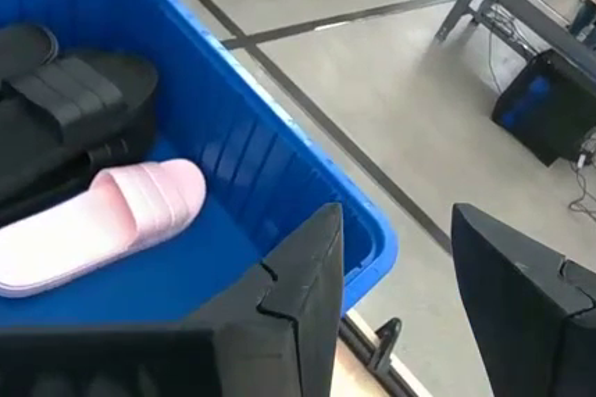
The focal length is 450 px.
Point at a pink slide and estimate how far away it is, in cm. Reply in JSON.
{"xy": [88, 224], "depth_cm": 47.6}
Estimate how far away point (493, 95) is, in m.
3.03
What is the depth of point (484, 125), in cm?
274.0
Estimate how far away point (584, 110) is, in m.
2.49
